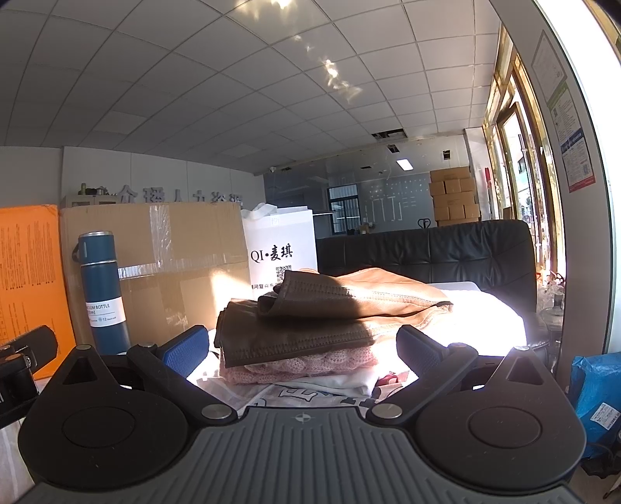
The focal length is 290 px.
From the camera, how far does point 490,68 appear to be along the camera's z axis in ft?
6.727

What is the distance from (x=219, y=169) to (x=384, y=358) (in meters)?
5.257

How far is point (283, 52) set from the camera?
2033 mm

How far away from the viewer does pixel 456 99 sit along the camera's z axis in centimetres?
286.8

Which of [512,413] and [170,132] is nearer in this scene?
[512,413]

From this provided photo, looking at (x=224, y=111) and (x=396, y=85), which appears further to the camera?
(x=224, y=111)

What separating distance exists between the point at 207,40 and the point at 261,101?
4.075 ft

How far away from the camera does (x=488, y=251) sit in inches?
50.33

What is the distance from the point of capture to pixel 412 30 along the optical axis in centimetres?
168.8

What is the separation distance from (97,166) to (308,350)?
162.52 inches

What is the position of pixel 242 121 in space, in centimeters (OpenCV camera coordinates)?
(-75.4, -173.7, 337.4)

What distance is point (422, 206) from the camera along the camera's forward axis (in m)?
5.047

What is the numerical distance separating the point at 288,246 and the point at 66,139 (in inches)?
142.40

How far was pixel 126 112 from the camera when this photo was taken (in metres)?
2.415

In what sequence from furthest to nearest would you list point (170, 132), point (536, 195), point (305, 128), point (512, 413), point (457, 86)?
point (305, 128), point (170, 132), point (457, 86), point (536, 195), point (512, 413)

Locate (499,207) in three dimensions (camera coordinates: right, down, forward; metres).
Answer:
(2.888, -0.736, 3.491)

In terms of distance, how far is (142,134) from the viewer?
3.039 m

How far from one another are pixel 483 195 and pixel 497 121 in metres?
1.195

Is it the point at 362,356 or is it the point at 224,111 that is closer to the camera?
the point at 362,356

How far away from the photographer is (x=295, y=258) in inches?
30.00

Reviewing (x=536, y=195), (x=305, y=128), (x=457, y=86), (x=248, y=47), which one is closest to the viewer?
(x=248, y=47)

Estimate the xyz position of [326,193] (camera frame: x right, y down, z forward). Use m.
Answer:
(0.468, -1.235, 5.491)

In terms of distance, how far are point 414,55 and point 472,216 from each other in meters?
2.051
